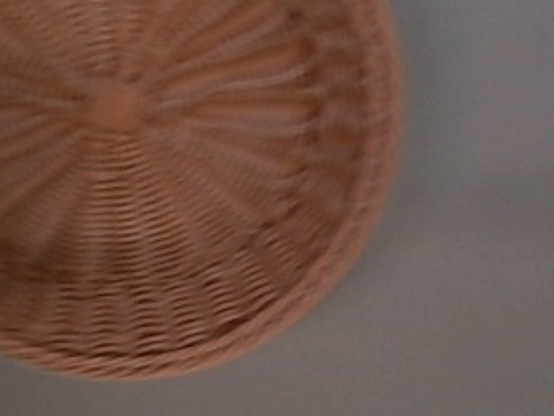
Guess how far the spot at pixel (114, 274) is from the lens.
Depth: 456 millimeters.
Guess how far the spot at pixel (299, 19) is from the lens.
Depth: 422 millimeters.
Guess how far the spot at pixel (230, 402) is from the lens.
Depth: 509 millimeters.
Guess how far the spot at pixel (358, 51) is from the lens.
Depth: 404 millimeters.
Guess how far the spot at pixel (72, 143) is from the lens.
Depth: 437 millimeters.
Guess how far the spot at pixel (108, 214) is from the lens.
Depth: 450 millimeters.
